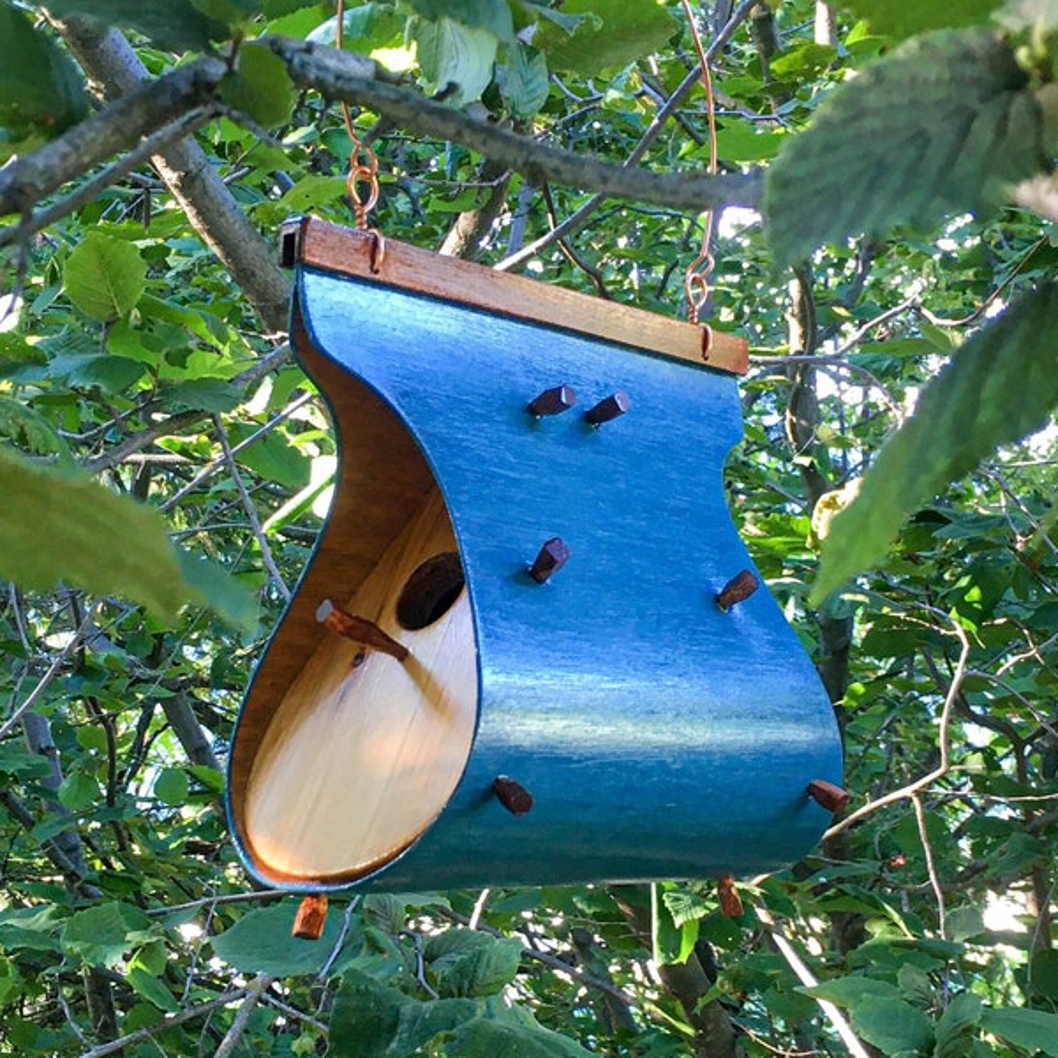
Looking at this photo, what's the depth of the hanging birdhouse at (521,602)?
A: 881 mm
B: 1237 mm
A
Distance of the light wood panel at (508,295) from the lens?
A: 4221 mm
B: 2004 mm
C: 951 mm
D: 452 mm
C
Depth of the dark wooden dowel at (360,630) from the viewer?
A: 1668 mm
B: 502 mm
C: 915 mm
C
How far into the scene is the point at (293,748), counting from the camera?
A: 1981 mm
B: 986 mm
B
Let me know whether the point at (854,196) is farther from the camera than 200 mm.
A: No
B: Yes
B
